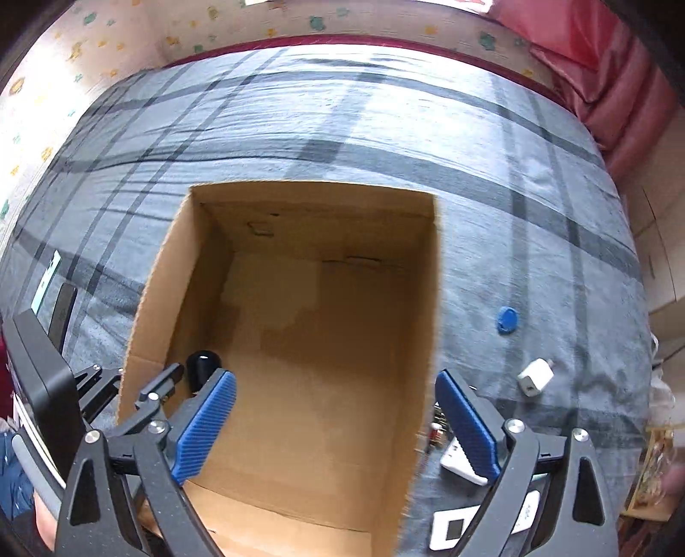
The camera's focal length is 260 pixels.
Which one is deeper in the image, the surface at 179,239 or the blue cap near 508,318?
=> blue cap near 508,318
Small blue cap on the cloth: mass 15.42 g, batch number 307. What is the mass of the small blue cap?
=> 15.42 g
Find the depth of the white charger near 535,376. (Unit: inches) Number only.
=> 8.2
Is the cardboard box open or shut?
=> Open
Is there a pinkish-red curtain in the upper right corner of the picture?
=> Yes, a pinkish-red curtain hangs there.
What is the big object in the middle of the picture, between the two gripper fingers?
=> A cardboard box
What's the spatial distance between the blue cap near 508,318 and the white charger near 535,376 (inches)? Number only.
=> 2.9
